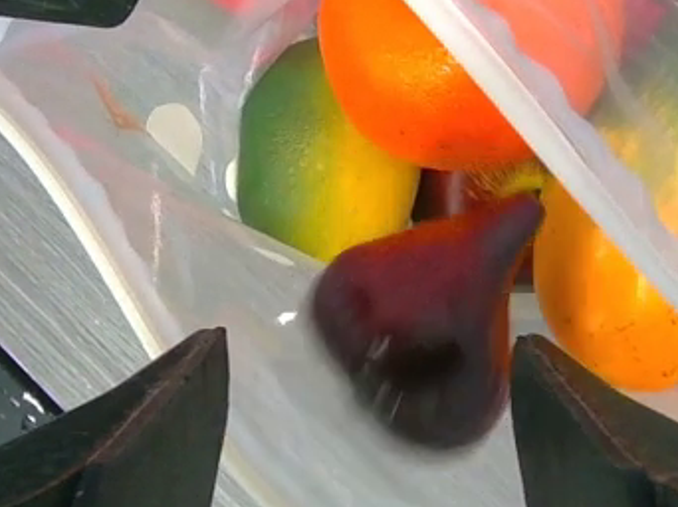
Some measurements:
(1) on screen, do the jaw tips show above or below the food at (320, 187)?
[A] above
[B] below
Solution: B
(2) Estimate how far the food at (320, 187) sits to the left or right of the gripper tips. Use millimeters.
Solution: Left by 15 millimetres
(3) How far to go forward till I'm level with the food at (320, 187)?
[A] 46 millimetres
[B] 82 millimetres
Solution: B
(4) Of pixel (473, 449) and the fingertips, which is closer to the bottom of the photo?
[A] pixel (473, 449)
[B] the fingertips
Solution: A
